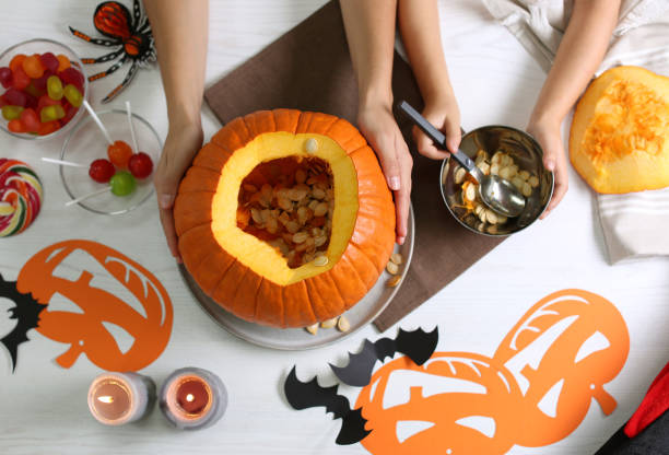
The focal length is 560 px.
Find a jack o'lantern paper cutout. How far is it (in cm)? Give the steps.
Position in the image: (98, 304)
Endpoints: (31, 258), (164, 348)
Apparent span = sqrt((164 - 31)^2 + (348 - 258)^2) = 161 px
Real span: about 20.4 cm
Distance from the camera = focal length * real span / apparent span = 560 * 20.4 / 161 = 71.0 cm
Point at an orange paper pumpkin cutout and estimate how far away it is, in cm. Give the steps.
Position in the image: (564, 361)
Endpoints: (532, 446), (589, 292)
Apparent span = sqrt((589 - 532)^2 + (446 - 292)^2) = 164 px
Real span: about 21.2 cm
Distance from the camera = focal length * real span / apparent span = 560 * 21.2 / 164 = 72.4 cm
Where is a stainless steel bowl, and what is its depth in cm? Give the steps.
Position in the image: (524, 162)
Endpoints: (467, 228), (527, 133)
Apparent span = sqrt((527 - 467)^2 + (228 - 133)^2) = 112 px
Real span: about 14.1 cm
Distance from the camera = focal length * real span / apparent span = 560 * 14.1 / 112 = 70.5 cm
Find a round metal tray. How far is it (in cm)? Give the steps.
Position in the image: (302, 335)
Endpoints: (221, 326), (398, 289)
Apparent span = sqrt((398 - 221)^2 + (326 - 289)^2) = 181 px
Real span: about 22.1 cm
Distance from the camera = focal length * real span / apparent span = 560 * 22.1 / 181 = 68.4 cm
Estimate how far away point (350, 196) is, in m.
0.581
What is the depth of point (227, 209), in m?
0.580
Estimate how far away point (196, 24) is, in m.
0.713
